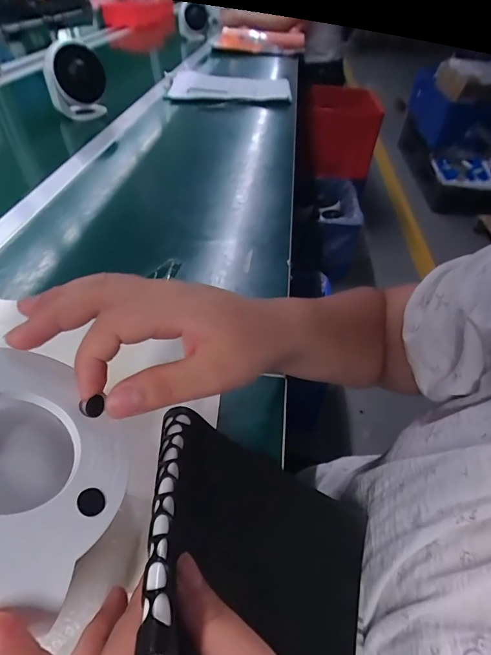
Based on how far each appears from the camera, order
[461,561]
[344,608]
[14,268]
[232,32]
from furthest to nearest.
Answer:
[232,32]
[14,268]
[344,608]
[461,561]

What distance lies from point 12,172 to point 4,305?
1073 millimetres

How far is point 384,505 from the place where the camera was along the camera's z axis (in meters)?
0.242

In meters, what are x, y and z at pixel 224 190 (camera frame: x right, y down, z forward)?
(-0.033, -0.213, 0.565)

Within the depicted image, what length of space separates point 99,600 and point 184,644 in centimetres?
5.5

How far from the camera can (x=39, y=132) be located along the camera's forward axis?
3.471 feet

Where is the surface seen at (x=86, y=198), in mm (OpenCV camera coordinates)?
(-234, -189, 531)

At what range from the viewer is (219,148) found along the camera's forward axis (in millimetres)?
664

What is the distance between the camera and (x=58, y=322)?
0.167m

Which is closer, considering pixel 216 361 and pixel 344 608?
pixel 216 361

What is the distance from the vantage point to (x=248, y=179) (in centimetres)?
60.9

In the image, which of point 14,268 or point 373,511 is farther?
point 14,268

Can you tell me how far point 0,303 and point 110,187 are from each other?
0.924 feet

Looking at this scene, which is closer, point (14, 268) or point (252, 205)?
point (14, 268)

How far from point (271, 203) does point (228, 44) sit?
152.5cm

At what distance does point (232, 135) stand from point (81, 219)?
0.394 m

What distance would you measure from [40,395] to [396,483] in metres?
0.219

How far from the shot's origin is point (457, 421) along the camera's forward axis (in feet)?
0.726

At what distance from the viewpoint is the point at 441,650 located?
17.4 centimetres

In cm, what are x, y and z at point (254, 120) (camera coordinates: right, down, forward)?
(2.1, -46.3, 80.9)

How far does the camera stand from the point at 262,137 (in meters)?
0.716

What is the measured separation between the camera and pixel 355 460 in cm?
44.4

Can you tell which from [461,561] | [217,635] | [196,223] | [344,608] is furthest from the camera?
[196,223]
